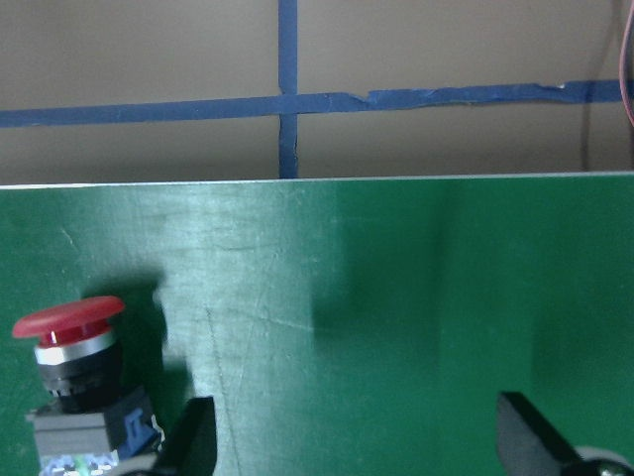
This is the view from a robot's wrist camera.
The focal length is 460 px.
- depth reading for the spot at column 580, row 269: 6.1 inches
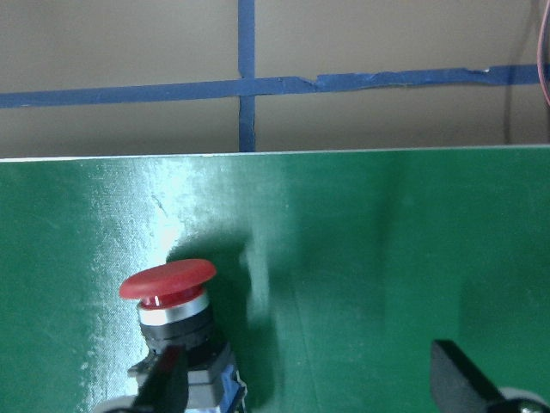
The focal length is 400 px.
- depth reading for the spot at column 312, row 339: 6.8 inches
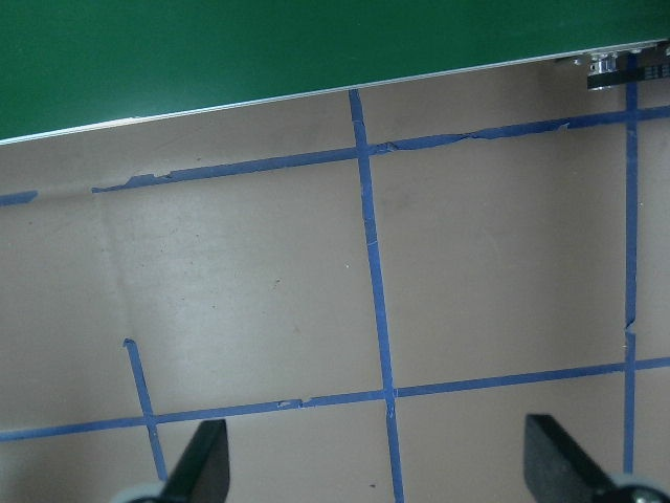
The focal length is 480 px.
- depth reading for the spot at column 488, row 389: 19.1 inches
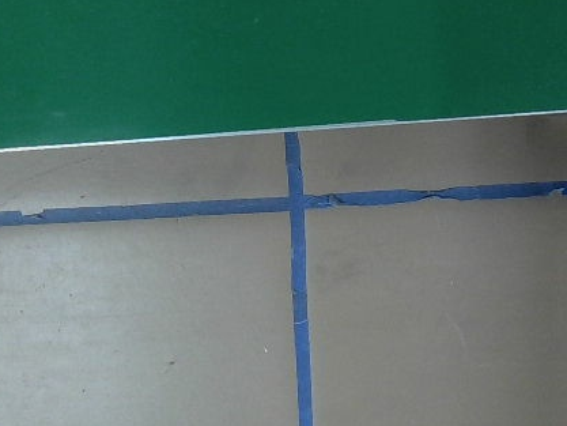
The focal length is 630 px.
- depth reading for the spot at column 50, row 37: 13.8 inches
